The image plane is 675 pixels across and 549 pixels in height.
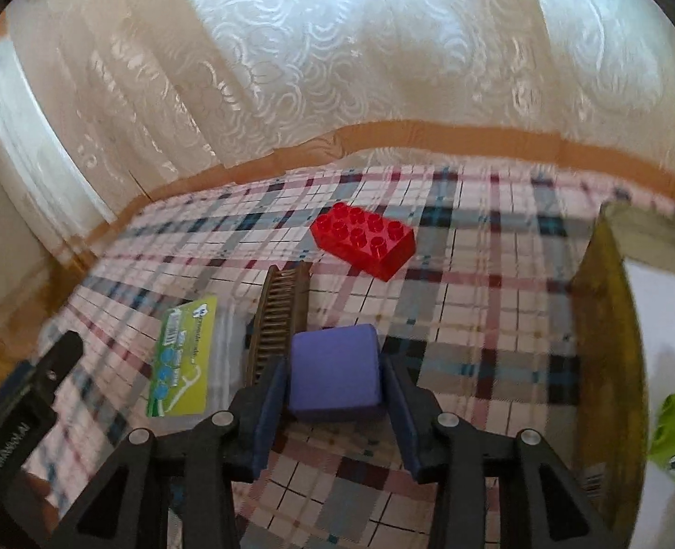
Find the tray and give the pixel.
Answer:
(610, 342)

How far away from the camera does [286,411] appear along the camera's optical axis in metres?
0.123

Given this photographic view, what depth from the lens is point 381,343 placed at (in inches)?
5.45

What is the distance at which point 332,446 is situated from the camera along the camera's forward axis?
4.27 inches

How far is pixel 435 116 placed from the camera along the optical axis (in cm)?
21.5

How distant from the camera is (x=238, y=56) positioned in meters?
0.197

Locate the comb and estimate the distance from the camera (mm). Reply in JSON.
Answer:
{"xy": [279, 319], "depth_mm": 157}

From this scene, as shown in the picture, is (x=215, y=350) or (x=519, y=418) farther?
(x=215, y=350)

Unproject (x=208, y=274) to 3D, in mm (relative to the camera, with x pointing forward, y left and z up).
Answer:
(222, 107, 1)

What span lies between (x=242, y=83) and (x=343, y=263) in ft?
0.673

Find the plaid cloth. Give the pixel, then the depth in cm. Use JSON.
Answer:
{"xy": [469, 295], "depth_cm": 14.1}

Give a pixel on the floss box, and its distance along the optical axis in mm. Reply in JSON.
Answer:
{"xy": [183, 356], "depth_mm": 130}

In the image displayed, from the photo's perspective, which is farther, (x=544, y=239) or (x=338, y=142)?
(x=338, y=142)

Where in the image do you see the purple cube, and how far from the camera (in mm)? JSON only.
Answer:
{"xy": [336, 373], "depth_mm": 110}

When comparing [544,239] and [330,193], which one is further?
[330,193]

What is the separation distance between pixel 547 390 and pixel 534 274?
0.222ft

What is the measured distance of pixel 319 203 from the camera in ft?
0.798

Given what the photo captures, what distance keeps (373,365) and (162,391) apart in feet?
0.350

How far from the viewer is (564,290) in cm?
12.2

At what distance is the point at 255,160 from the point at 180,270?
148 millimetres

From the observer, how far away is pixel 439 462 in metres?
0.060

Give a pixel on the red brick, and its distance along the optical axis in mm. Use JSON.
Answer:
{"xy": [364, 239], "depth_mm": 166}

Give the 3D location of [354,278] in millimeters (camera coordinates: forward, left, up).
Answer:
(173, -10, -3)
